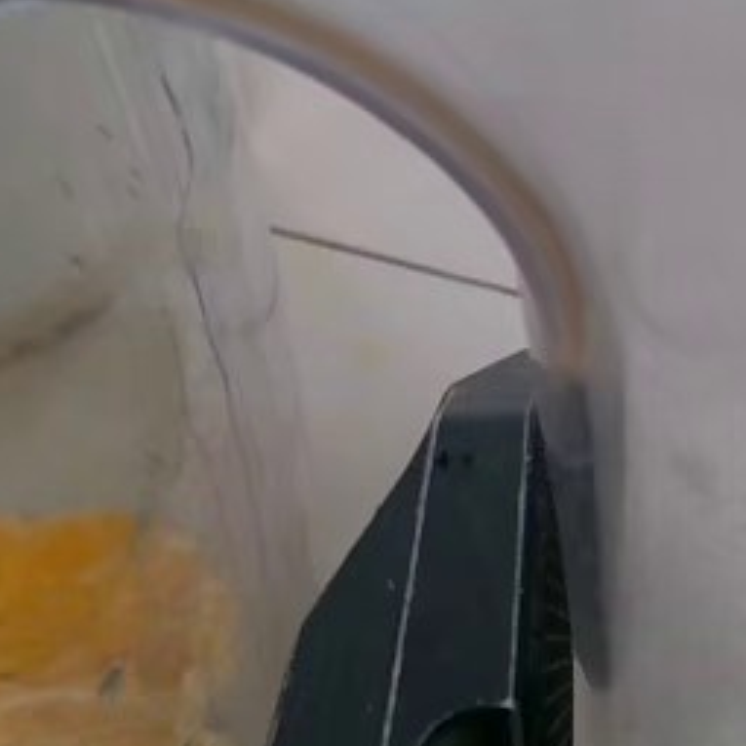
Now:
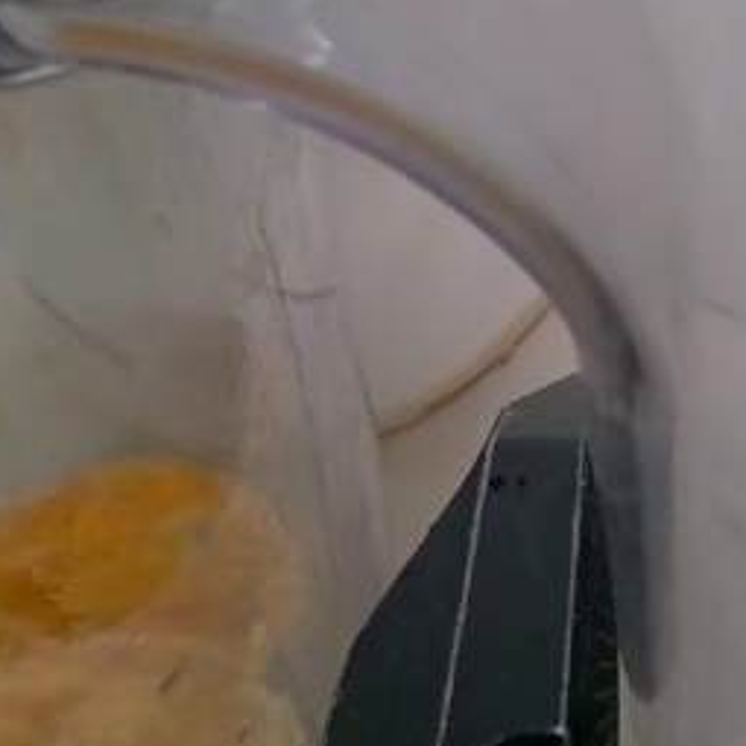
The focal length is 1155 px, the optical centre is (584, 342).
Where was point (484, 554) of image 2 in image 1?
on the gripper
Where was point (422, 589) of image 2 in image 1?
on the gripper
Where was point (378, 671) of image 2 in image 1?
on the gripper
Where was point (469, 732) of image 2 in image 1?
on the gripper
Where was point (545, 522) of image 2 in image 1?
on the gripper
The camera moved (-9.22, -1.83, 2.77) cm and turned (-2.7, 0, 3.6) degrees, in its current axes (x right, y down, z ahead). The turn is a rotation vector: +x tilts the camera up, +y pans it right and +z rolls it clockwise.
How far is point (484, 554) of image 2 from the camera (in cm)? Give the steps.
In image 1: it moves with the camera, so can't triangulate
Depth ≈ 6.8 cm
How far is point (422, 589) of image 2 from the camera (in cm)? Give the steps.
In image 1: it moves with the camera, so can't triangulate
Depth ≈ 6.6 cm
